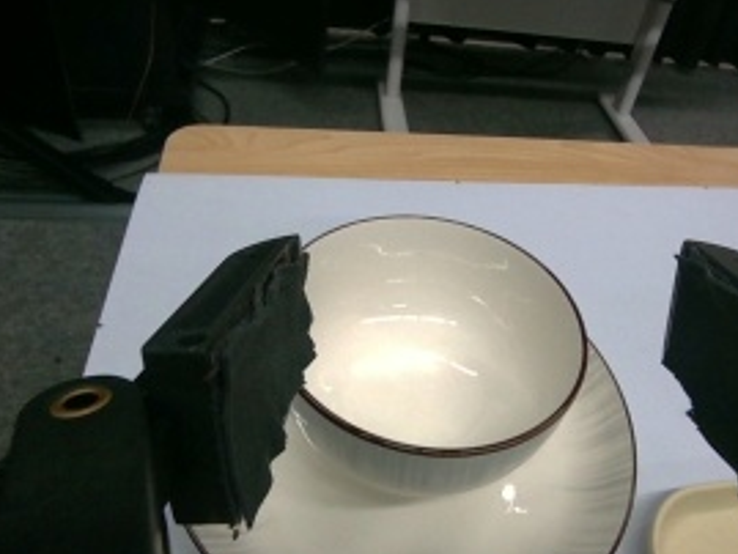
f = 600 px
<question>Tell me which of point (x=122, y=420) and point (x=539, y=541) sits nearer to the lens.</question>
<answer>point (x=122, y=420)</answer>
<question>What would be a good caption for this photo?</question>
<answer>An open robot gripper reaches toward a cream bowl with a dark rim, stacked on a matching plate.</answer>
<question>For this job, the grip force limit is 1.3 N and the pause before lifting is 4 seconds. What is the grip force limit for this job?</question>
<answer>1.3 N</answer>
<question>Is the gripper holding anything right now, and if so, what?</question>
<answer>Nothing, the jaws are open</answer>
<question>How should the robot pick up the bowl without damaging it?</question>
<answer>Grip it gently by the rim and lift it slowly straight up, so it doesn't chip or knock against what's beneath it.</answer>
<question>What's the camera depth reading for point (x=651, y=407)?</question>
<answer>0.275 m</answer>
<question>Range to the spot at (x=440, y=344)?</question>
<answer>0.282 m</answer>
